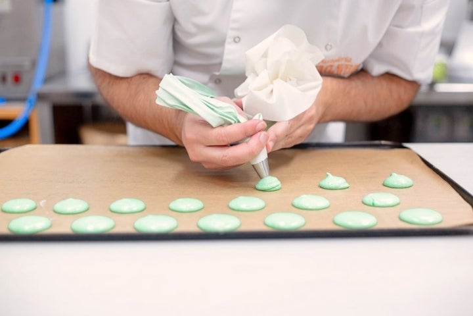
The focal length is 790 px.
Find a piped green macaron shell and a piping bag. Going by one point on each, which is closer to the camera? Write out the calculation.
Piped green macaron shell: pixel (421, 216), depth ≈ 84.7 cm
Piping bag: pixel (261, 86), depth ≈ 99.1 cm
Depths: 84.7 < 99.1
Answer: piped green macaron shell
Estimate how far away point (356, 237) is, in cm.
81.7
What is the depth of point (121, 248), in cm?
80.3
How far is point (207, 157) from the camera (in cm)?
97.1
